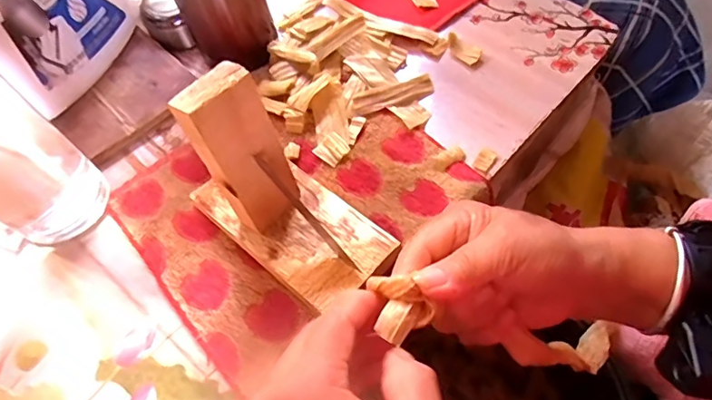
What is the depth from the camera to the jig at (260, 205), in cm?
32.2
